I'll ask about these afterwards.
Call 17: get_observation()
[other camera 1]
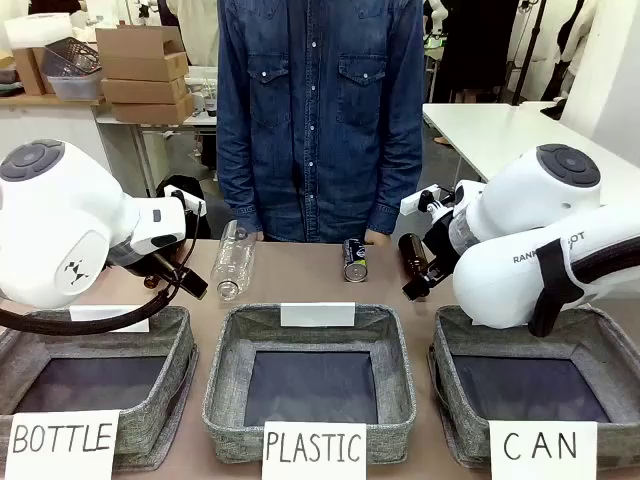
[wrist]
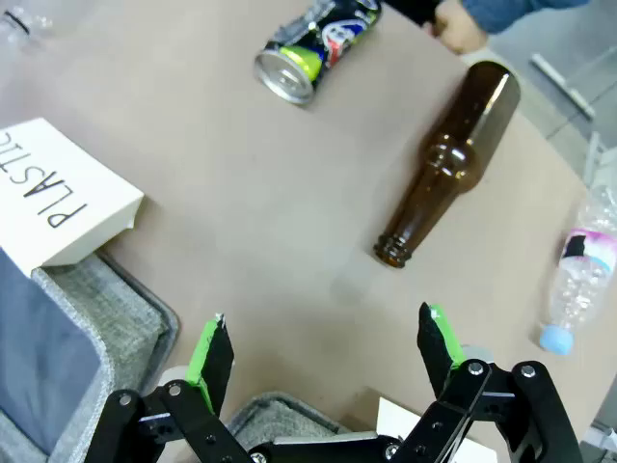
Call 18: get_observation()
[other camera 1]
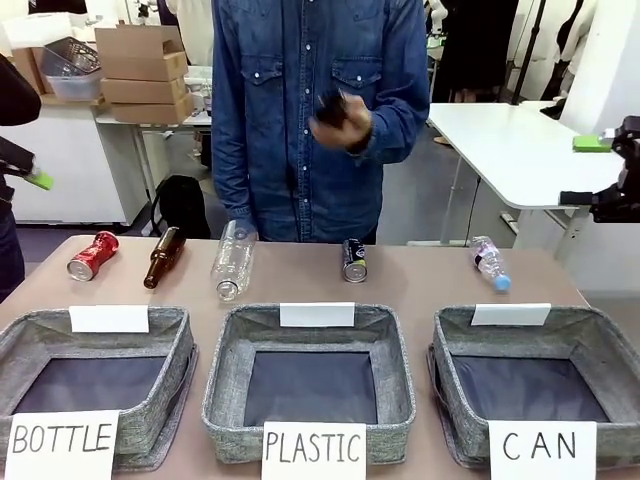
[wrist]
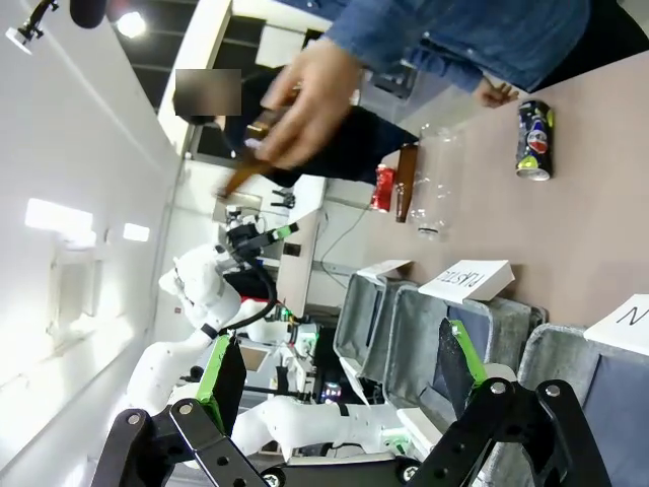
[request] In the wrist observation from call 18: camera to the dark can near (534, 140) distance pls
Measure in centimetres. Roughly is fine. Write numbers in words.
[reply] Forty-four centimetres
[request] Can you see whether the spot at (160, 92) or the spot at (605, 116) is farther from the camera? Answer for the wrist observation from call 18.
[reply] The spot at (160, 92)
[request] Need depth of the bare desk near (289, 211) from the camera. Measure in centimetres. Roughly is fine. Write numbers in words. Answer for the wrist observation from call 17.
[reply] Twenty-six centimetres
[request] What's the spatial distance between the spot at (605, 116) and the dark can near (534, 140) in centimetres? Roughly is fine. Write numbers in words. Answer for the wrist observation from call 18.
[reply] Eleven centimetres
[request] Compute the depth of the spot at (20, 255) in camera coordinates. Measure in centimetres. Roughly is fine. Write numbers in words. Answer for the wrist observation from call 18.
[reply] One hundred seventy-one centimetres
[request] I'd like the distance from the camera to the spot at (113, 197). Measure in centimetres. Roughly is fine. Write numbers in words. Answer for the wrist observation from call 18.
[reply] Three hundred seven centimetres
